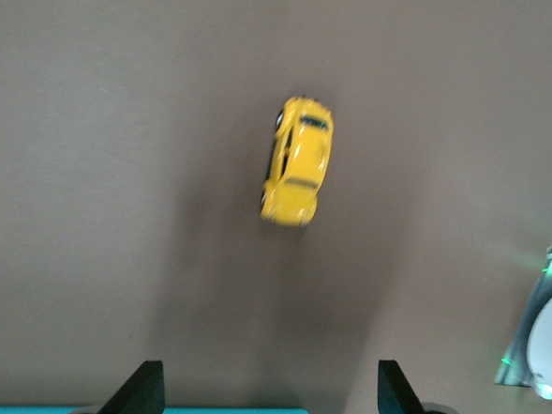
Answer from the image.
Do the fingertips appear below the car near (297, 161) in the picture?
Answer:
yes
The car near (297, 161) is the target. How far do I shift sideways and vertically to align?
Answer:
right: 1.3 cm, up: 10.5 cm
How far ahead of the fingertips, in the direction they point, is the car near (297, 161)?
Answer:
13.3 cm
